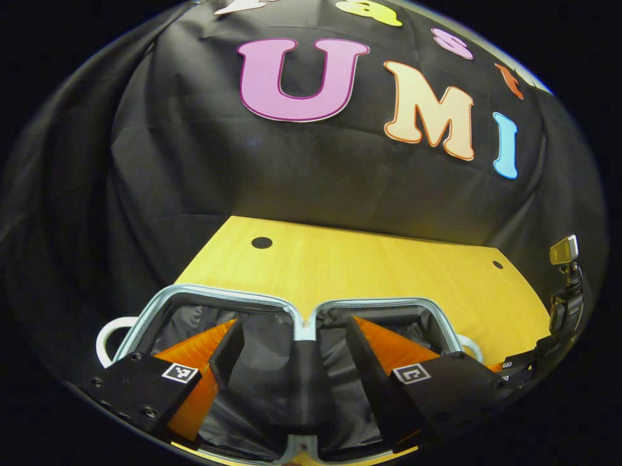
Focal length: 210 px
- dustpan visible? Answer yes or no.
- No
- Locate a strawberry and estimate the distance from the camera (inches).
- I don't see the strawberry anywhere in the frame.
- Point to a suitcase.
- column 220, row 294
